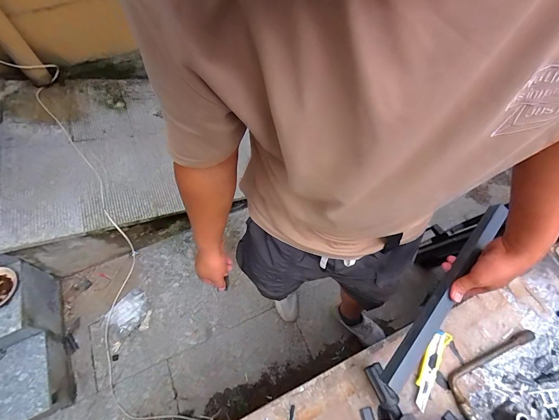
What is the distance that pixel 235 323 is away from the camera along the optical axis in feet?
4.369

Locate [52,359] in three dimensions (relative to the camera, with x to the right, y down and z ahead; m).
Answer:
(-0.969, 0.637, 1.195)

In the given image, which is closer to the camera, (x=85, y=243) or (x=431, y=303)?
(x=431, y=303)

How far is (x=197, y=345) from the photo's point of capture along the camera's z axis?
50.57 inches

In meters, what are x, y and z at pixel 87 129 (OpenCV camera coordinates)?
(-1.117, -0.469, 1.634)

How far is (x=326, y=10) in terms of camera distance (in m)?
0.188

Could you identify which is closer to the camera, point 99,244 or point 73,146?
point 99,244

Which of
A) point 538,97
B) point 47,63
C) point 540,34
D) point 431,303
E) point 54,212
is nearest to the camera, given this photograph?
point 540,34

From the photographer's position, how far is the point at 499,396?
0.602 metres

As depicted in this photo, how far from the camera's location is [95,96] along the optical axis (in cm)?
183.1

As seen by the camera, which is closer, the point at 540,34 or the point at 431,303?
the point at 540,34

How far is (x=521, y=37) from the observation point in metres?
0.182

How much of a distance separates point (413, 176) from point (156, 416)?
55.06 inches

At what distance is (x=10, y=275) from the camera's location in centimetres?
119.8

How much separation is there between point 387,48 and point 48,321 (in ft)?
5.378

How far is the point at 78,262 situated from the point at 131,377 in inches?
24.40

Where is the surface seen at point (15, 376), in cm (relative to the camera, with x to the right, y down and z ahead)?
(-105.9, 66.7, 112.0)

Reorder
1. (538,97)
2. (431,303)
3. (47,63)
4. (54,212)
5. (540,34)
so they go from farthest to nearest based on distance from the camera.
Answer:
(47,63), (54,212), (431,303), (538,97), (540,34)

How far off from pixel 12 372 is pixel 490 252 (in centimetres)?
168.4

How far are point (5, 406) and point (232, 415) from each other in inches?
34.04

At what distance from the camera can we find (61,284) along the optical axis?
1.404 meters

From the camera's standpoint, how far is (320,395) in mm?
598

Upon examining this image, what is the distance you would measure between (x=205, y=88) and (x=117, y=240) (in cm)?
140.1
